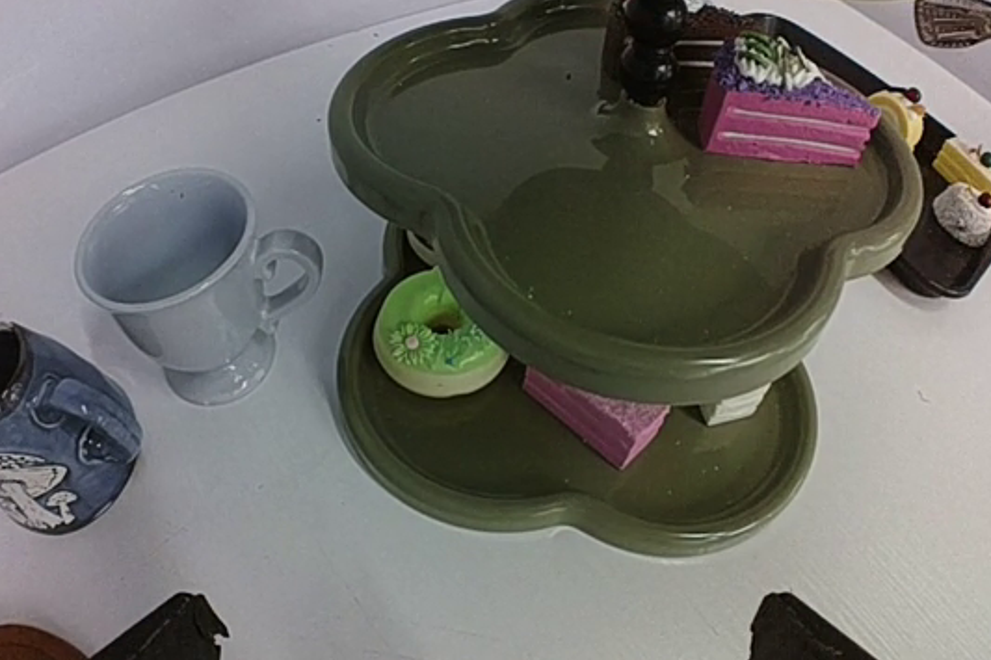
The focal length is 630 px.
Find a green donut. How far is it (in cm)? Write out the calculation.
Location: (428, 346)
Edges: (389, 293), (469, 391)
Size in pixels = √((469 - 389)² + (391 - 293)²) = 127 px
Physical size ≈ 6.4 cm
Depth = focal length × physical size / size in pixels = 630 × 6.4 / 127 = 31.7 cm
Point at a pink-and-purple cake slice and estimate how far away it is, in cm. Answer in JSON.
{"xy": [772, 108], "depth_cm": 21.7}
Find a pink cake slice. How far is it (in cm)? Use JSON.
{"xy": [620, 430], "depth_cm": 27.6}
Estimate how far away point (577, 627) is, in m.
0.25
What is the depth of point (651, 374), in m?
0.16
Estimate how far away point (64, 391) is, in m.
0.22
